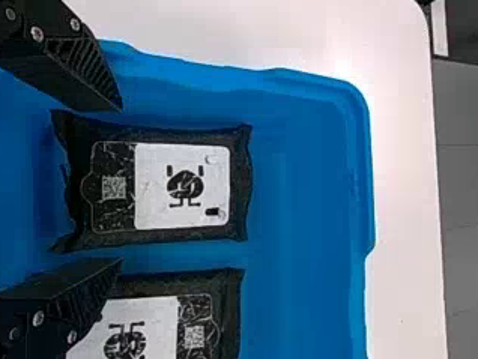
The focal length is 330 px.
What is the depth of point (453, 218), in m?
1.532
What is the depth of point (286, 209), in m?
0.276
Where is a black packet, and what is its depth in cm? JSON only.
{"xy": [188, 165], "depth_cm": 21.8}
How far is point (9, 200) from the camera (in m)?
0.178
